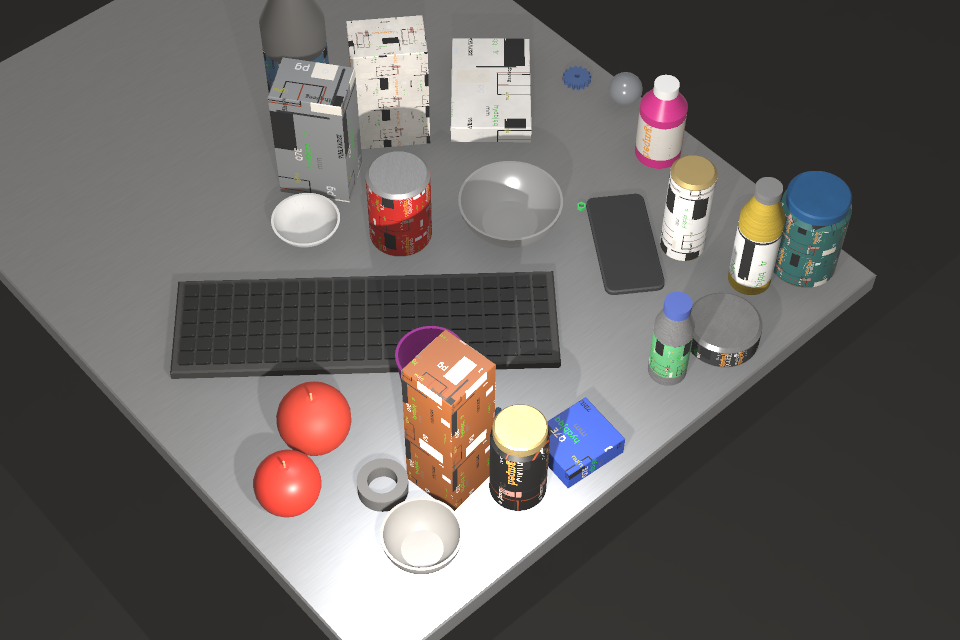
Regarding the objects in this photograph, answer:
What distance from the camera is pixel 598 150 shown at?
203.9 centimetres

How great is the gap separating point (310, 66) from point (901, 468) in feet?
4.613

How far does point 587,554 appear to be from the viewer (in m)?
2.707

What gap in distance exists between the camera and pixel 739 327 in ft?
6.014

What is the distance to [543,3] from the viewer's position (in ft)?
11.473

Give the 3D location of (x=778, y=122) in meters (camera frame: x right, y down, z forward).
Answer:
(0.598, -0.396, 3.293)

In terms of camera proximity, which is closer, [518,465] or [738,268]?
[518,465]

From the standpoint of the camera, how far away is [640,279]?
1907mm

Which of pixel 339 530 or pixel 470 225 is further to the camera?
pixel 470 225

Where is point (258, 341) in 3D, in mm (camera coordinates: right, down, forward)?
(-248, 24, 1840)

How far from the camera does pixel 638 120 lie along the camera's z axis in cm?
199.3

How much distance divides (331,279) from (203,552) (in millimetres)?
958

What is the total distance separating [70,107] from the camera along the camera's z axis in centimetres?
207.8

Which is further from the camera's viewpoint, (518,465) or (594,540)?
(594,540)

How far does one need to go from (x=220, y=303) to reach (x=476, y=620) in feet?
3.140

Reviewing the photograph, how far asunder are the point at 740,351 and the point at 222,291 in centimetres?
59.1

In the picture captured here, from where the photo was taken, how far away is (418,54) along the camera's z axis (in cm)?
192.0
